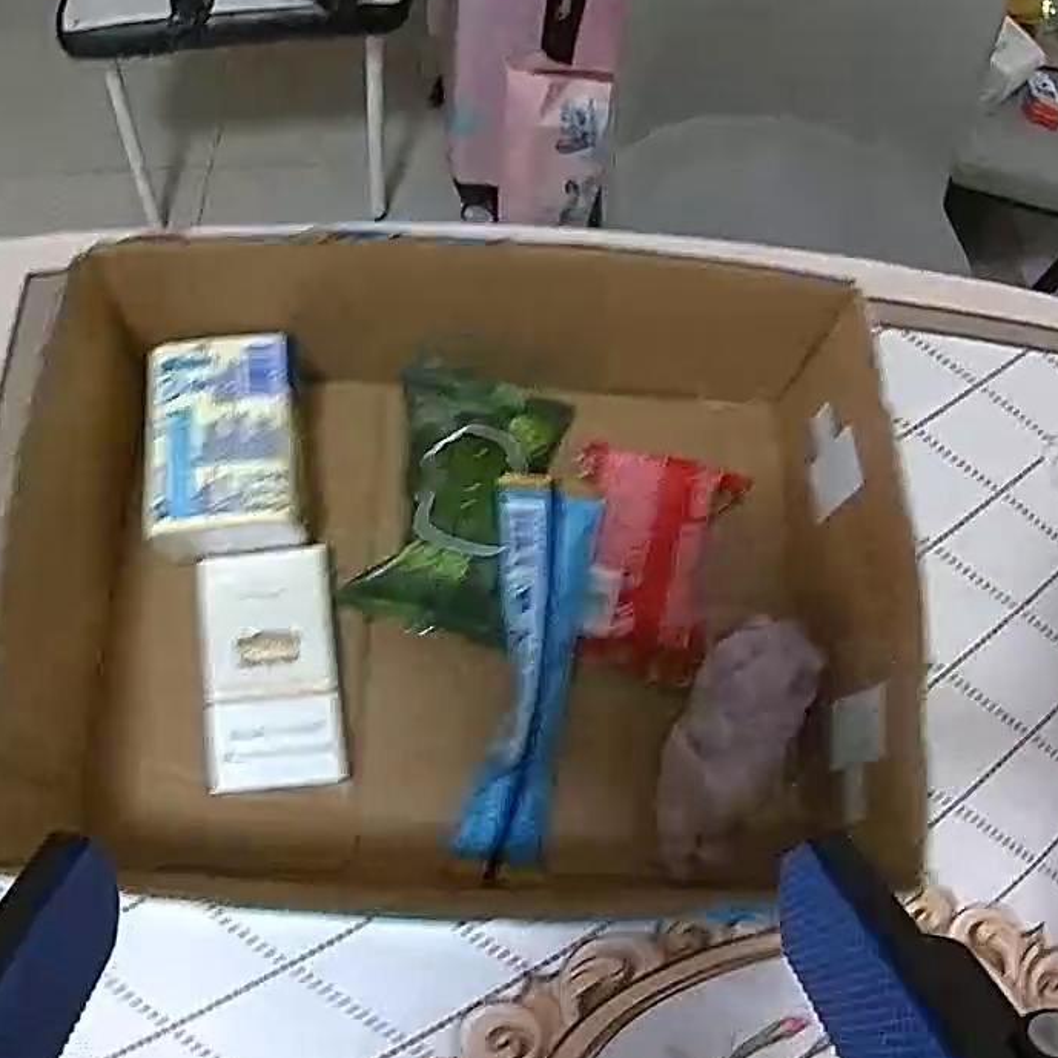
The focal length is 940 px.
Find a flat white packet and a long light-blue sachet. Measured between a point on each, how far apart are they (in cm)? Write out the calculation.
Flat white packet: pixel (272, 670), depth ≈ 39.8 cm
Long light-blue sachet: pixel (525, 685), depth ≈ 37.6 cm
Gap across the image ≈ 10.6 cm
Depth gap = 39.8 − 37.6 = 2.2 cm
Total distance = √(gap across the image² + depth gap²) = √(10.6² + 2.2²) = 10.8 cm
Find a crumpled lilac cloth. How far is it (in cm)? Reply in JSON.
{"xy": [737, 739], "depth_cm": 36.2}
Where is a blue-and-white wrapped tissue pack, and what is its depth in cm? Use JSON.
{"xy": [223, 439], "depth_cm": 39.4}
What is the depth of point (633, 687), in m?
0.415
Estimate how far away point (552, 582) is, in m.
0.382
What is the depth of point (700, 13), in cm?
75.4
